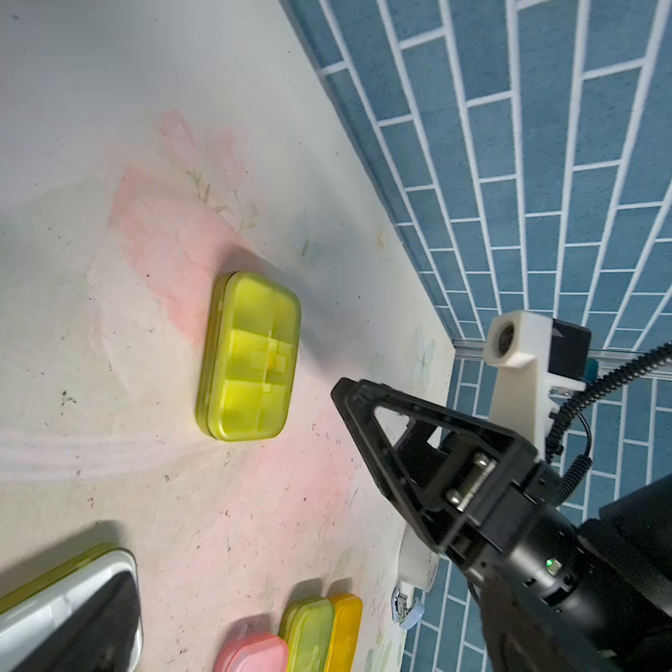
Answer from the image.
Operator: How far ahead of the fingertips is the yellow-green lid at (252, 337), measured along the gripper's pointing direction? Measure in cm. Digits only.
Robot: 15.6
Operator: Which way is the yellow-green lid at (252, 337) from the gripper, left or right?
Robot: left
